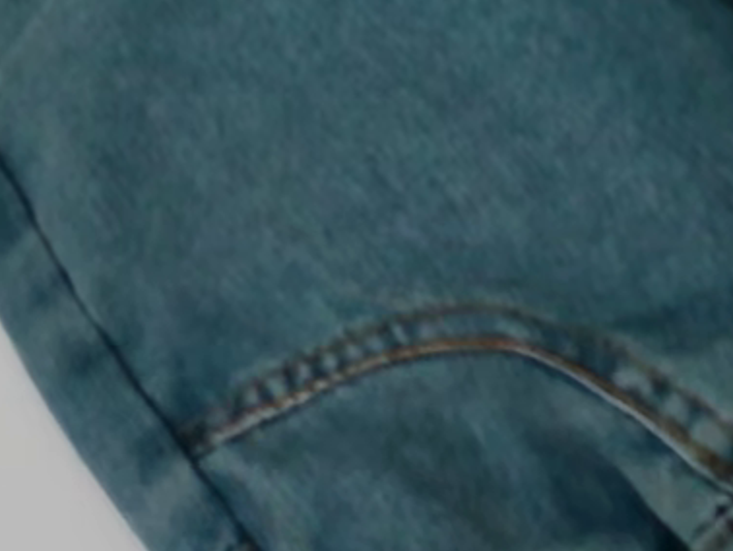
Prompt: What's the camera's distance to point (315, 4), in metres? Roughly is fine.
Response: 0.27 m.

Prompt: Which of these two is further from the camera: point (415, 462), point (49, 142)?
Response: Point (49, 142).

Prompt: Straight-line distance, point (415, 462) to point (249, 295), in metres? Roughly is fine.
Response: 0.05 m.

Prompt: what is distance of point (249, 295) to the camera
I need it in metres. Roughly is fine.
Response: 0.25 m.

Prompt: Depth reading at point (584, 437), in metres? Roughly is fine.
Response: 0.23 m.

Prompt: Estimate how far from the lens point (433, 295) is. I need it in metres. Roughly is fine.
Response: 0.24 m.

